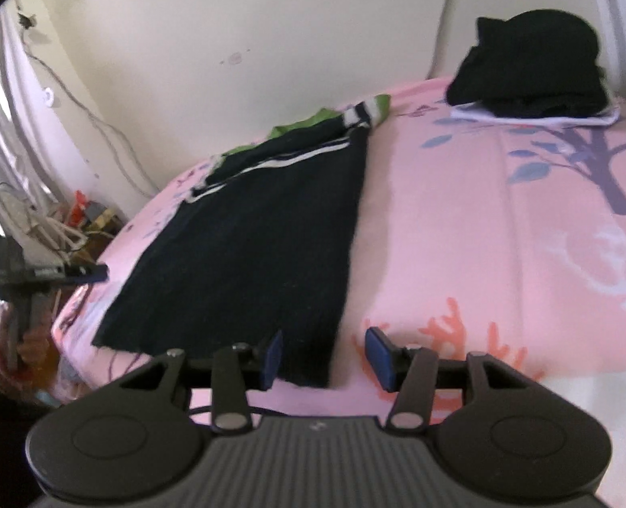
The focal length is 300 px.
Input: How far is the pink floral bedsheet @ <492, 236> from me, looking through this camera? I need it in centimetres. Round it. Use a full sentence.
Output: The pink floral bedsheet @ <492, 236> lies at roughly 17 centimetres from the camera.
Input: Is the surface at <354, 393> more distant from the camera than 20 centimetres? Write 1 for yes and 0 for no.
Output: 0
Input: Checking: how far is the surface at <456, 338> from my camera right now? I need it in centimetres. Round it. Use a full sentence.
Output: Measured from the camera, the surface at <456, 338> is 14 centimetres away.
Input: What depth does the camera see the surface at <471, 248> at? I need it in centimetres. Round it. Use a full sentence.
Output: In camera coordinates, the surface at <471, 248> has a depth of 17 centimetres.
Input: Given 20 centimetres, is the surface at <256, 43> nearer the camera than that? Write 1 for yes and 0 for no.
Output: 0
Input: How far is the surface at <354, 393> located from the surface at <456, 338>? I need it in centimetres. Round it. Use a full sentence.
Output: The Euclidean distance from the surface at <354, 393> to the surface at <456, 338> measures 6 centimetres.
